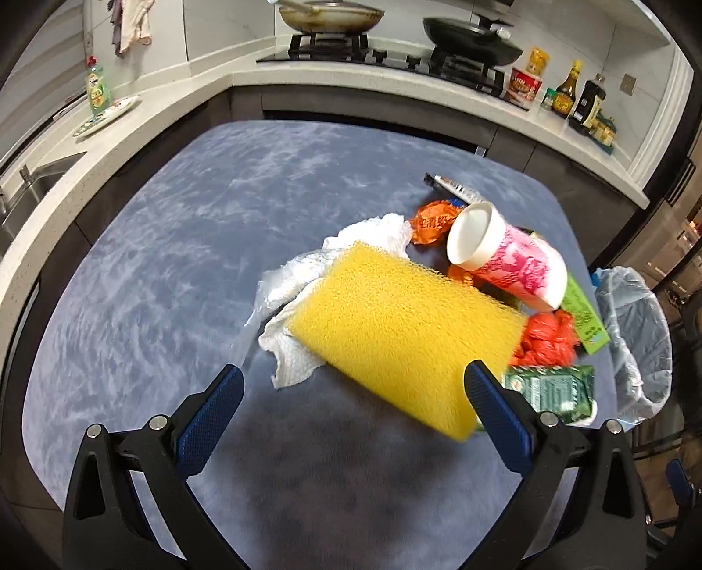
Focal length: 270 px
Does point 299,343 appear closer to the camera than point 349,309 in this picture? Return a boolean.
Answer: false
Guess how far point 579,292 is from the lens.
Answer: 199 millimetres
Depth to point 215,86, please.
Answer: 436 millimetres
What's the depth of point 204,346 in this frame?
Answer: 189 millimetres
